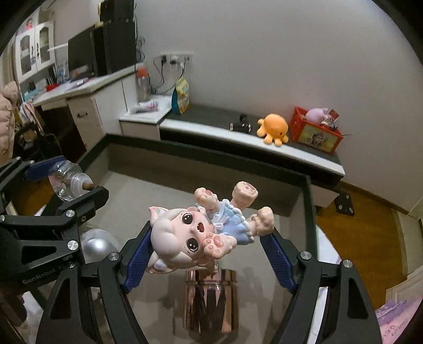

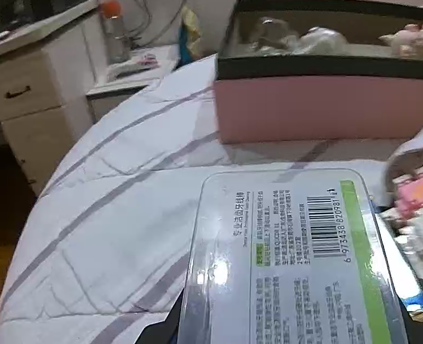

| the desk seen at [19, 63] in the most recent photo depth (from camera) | 866 millimetres. |
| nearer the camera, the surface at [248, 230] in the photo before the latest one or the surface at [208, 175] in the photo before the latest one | The surface at [248, 230] in the photo before the latest one. |
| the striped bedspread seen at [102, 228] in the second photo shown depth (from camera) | 176 millimetres. |
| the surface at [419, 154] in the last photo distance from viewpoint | 137 millimetres. |
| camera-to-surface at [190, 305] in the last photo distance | 88 millimetres. |
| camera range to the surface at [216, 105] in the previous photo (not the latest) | 1069 millimetres. |
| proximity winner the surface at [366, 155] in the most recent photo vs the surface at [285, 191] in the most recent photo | The surface at [285, 191] in the most recent photo. |
